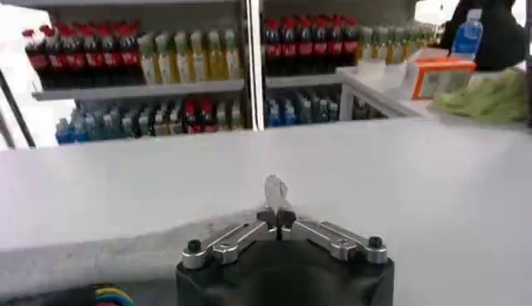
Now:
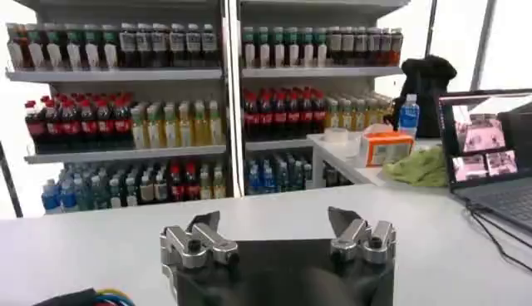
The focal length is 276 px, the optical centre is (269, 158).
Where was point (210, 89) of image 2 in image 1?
[226, 16]
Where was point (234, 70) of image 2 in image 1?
out of view
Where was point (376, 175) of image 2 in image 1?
[425, 107]
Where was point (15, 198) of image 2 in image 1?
[28, 135]
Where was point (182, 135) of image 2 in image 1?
[196, 70]
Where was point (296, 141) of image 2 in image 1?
[322, 77]
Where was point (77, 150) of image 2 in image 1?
[84, 86]
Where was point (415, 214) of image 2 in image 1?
[484, 151]
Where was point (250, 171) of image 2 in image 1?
[270, 111]
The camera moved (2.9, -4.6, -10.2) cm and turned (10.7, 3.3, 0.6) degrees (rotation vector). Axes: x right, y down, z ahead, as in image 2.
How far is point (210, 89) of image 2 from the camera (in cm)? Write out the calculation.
Match in image 1: (226, 16)
Lens distortion: small
Corrected for the turn = (226, 16) rotated by (-10.7, -3.3, -0.6) degrees = (212, 76)
Parallax in y = 76 - 89 = -13 px
Pixels from centre = 76 - 158 = -82 px
Depth = (focal length · move down - pixels from centre · move ahead) / parallax = (276 · (-4.6) - (-82) · (-10.2)) / (-13) = (-1269.6 - 836.4) / (-13) = -2106 / (-13) = 162.0 cm
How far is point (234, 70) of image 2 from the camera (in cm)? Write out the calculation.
Match in image 1: out of view, so can't triangulate
Estimated depth ≈ 116.7 cm
